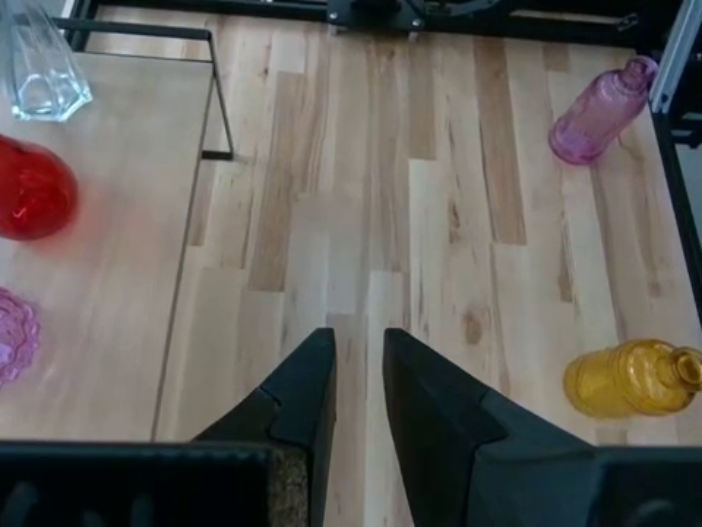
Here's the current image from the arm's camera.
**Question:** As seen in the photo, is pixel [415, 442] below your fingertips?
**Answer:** yes

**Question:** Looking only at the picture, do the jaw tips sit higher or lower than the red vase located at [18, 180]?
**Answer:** lower

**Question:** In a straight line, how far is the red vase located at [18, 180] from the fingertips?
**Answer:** 30 centimetres

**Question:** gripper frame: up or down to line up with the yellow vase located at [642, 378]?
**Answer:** down

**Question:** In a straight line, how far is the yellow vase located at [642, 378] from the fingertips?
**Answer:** 38 centimetres

